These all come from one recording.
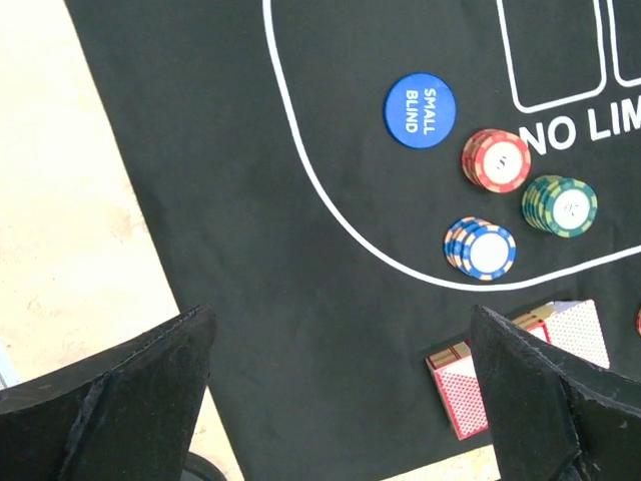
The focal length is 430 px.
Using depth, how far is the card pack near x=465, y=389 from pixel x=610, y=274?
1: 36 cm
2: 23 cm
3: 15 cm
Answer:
3
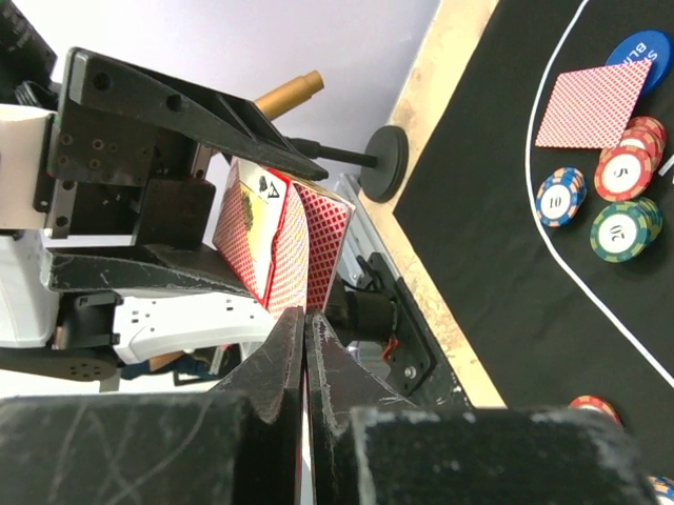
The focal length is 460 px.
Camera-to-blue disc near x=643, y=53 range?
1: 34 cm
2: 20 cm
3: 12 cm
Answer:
1
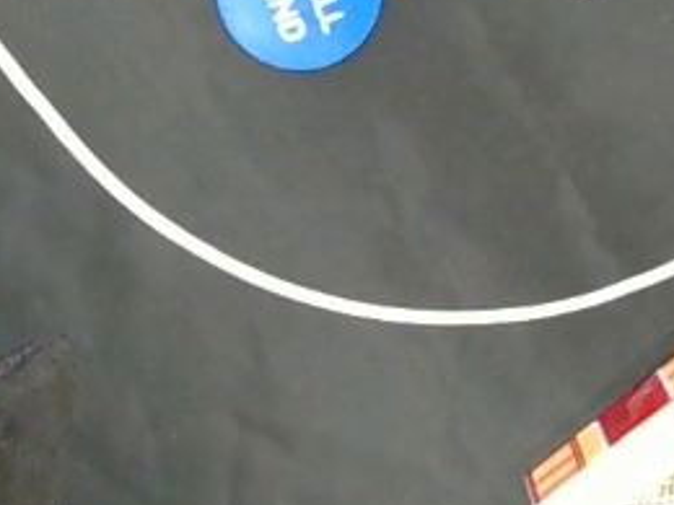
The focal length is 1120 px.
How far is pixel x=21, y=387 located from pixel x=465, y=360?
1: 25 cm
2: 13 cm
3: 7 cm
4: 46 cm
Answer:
1
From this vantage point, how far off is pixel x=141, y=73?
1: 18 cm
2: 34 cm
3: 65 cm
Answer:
2
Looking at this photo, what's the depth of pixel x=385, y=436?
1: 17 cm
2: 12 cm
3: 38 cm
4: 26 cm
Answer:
3
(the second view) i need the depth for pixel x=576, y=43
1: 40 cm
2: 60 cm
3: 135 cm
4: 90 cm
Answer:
1
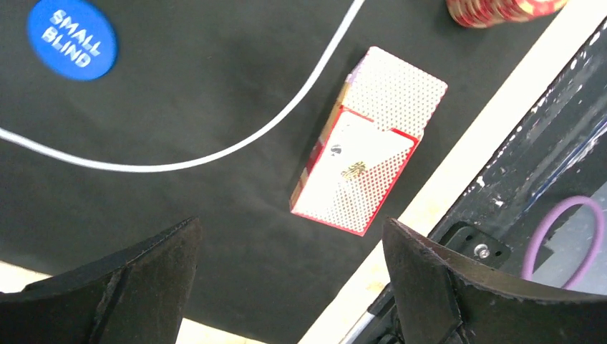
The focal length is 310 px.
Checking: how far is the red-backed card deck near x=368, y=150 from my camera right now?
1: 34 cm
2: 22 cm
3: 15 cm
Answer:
2
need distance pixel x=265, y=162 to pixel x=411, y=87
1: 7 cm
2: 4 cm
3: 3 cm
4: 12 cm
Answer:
4
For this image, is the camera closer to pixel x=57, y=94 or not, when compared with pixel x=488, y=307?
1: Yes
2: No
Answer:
2
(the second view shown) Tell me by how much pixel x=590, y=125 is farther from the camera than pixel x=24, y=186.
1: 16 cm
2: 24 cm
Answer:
1
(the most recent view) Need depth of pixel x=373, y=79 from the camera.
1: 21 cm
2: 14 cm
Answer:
1
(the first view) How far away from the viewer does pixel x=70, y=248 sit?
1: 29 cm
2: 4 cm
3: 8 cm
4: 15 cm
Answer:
1
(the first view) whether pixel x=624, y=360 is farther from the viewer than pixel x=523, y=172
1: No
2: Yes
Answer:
2
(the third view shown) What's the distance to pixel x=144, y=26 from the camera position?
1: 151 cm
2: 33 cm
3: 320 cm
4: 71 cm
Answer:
2
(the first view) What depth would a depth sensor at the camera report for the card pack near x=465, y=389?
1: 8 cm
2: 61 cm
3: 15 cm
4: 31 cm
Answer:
4
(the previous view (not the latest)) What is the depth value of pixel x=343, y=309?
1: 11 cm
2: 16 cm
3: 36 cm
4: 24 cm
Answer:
3
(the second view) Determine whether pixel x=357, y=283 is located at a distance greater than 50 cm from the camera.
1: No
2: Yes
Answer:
2
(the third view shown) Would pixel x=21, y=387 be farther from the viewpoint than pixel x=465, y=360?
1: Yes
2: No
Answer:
2
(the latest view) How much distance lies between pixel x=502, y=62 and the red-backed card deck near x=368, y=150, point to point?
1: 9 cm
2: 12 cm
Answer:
2
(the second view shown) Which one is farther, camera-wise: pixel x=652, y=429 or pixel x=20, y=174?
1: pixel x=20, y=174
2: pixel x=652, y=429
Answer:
2
